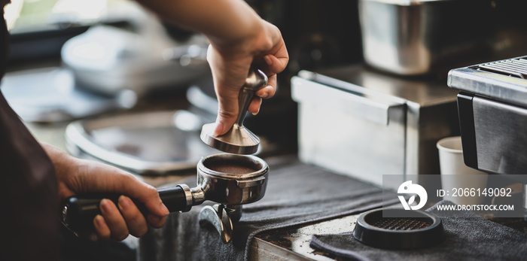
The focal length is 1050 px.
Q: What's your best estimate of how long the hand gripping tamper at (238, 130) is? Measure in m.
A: I'd say 0.10 m.
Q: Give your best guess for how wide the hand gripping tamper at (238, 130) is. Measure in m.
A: It measures about 0.06 m.
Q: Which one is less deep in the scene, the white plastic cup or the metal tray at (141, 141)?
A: The white plastic cup is in front.
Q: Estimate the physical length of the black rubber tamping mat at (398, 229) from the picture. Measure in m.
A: Probably 0.10 m.
